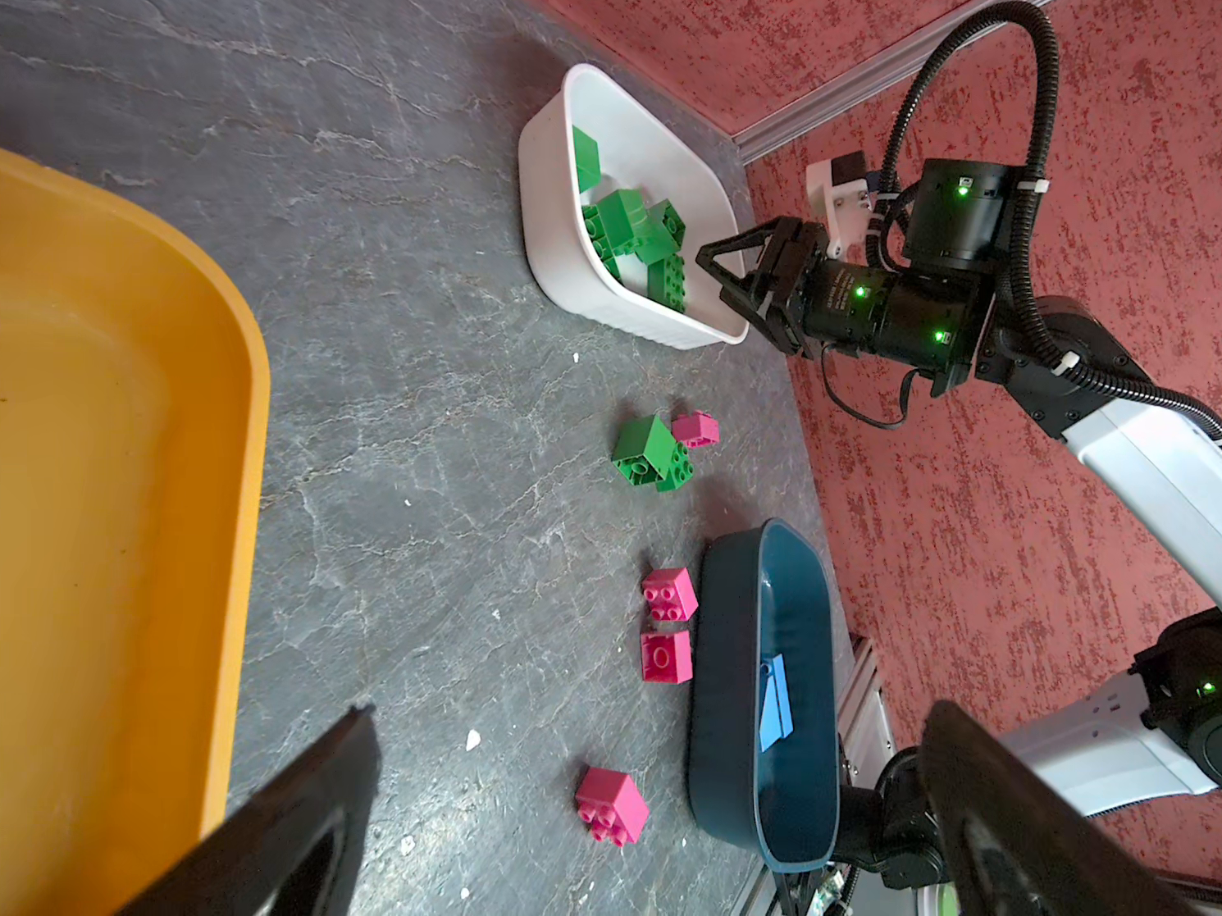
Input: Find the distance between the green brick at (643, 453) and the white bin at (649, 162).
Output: Roughly 24.9 cm.
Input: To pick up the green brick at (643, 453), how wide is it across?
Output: Roughly 4.9 cm.
